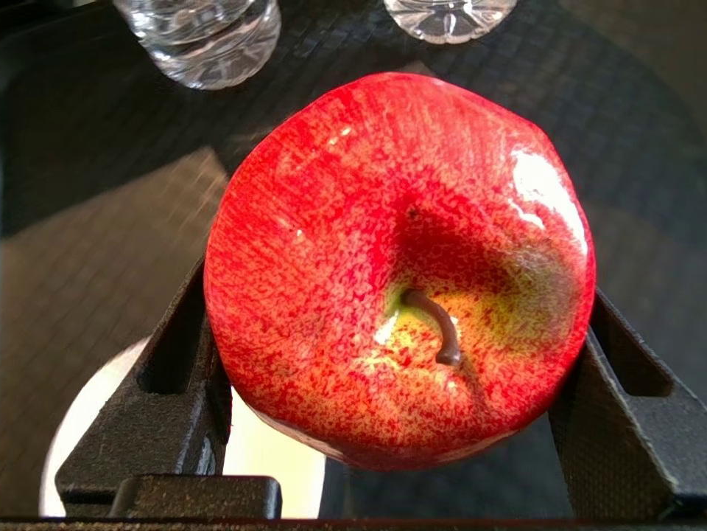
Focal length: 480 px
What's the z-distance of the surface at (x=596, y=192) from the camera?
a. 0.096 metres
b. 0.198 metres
b. 0.198 metres
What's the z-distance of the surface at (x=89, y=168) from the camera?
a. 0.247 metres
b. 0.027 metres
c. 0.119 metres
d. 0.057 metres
a. 0.247 metres
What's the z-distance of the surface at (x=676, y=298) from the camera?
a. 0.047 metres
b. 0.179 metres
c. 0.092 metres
b. 0.179 metres
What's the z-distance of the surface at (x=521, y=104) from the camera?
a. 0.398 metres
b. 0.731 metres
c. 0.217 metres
c. 0.217 metres
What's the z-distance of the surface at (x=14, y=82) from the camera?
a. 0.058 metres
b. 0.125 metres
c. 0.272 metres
c. 0.272 metres
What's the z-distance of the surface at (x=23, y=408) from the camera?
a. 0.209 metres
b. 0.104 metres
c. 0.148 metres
a. 0.209 metres
